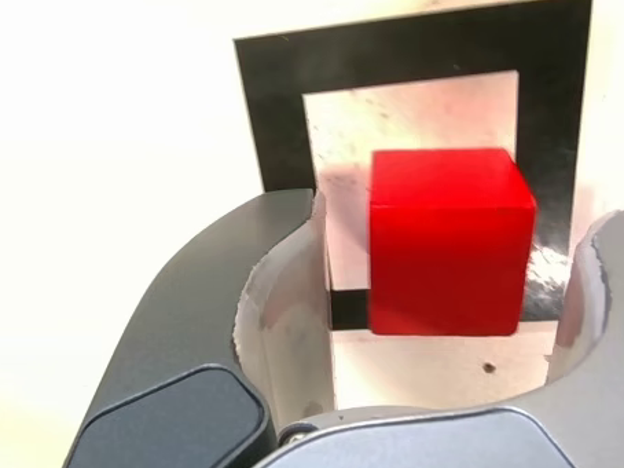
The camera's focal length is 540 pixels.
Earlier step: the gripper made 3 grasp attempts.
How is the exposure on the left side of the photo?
The left side is overexposed and looks almost pure white.
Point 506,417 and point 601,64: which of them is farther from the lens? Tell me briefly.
Of point 506,417 and point 601,64, the more distant from the viewpoint is point 601,64.
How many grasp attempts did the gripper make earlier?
The gripper made 3 grasp attempts earlier.
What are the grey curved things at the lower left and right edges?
The gripper's fingers.
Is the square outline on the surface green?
No, it's black.
